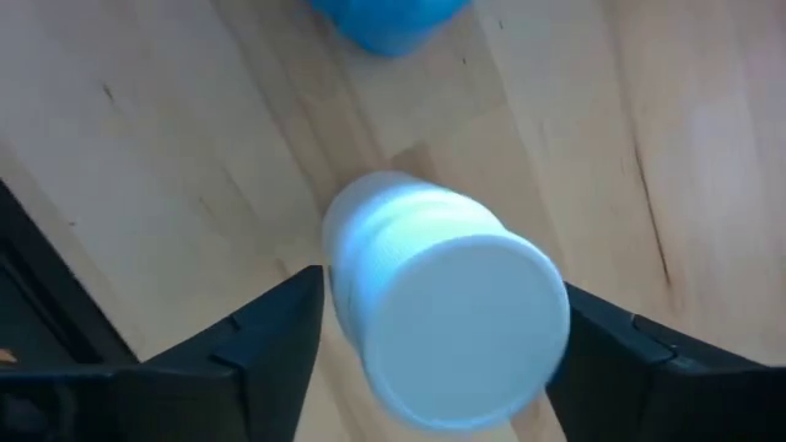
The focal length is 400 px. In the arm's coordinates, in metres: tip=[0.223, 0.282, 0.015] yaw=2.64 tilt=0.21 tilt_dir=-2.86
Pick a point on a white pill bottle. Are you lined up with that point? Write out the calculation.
White pill bottle: pixel (424, 270)
Going straight down, the gripper lands at: (430, 288)
Gap right in the image ≈ -0.011 m
Gap up in the image ≈ 0.019 m
Image right, in the arm's axes = (cos(yaw), sin(yaw)) = (cos(2.64), sin(2.64)) = (-0.877, 0.481)
Image up, in the arm's axes = (-sin(yaw), cos(yaw)) = (-0.481, -0.877)
Move = gap right × image right + gap up × image up = -0.011 × (-0.877, 0.481) + 0.019 × (-0.481, -0.877) = (0.001, -0.022) m
Target = tip + move = (0.223, 0.282) + (0.001, -0.022) = (0.224, 0.260) m
Distance to move = √(0.001² + (-0.022)²) = 0.022 m
Lined up (within 0.02 m)? 0.022 ≥ 0.02, so no
